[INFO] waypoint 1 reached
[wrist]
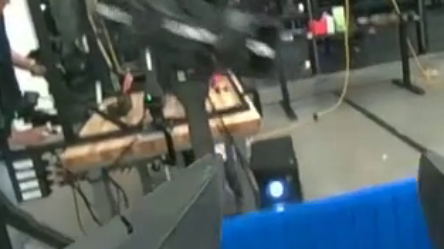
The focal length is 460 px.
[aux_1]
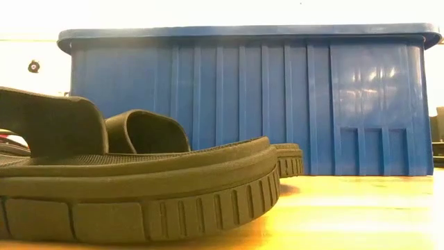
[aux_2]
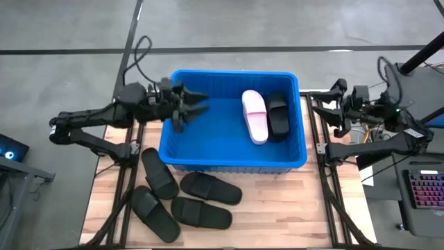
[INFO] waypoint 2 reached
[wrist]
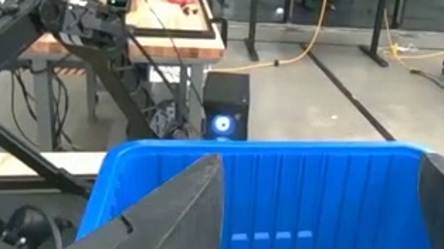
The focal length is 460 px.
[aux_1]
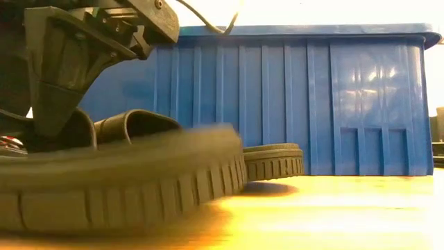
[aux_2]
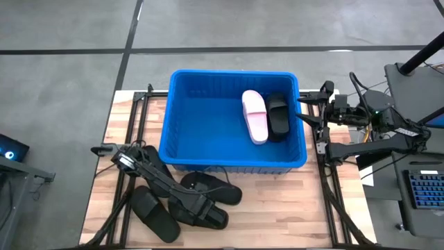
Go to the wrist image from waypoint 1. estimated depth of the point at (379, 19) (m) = 4.7
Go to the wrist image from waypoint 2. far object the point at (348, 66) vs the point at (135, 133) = point at (348, 66)
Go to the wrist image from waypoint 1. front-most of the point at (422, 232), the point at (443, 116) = point at (422, 232)
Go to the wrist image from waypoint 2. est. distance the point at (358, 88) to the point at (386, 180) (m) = 3.6
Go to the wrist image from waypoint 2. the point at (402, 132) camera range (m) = 3.3
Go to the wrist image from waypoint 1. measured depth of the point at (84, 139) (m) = 2.0
